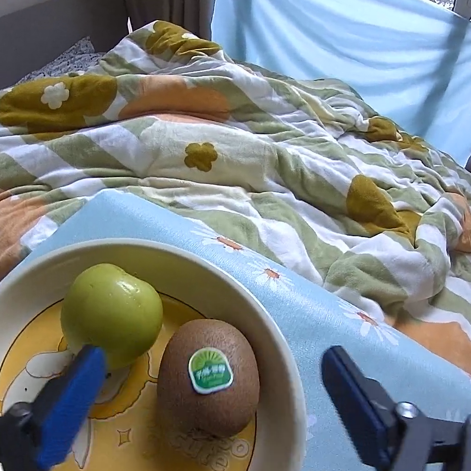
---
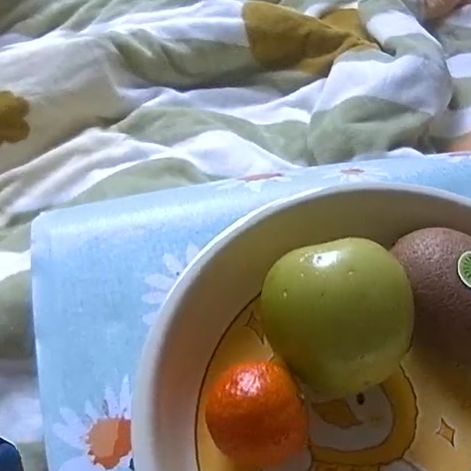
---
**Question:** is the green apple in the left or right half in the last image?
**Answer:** Right

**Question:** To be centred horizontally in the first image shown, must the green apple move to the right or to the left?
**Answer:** Right

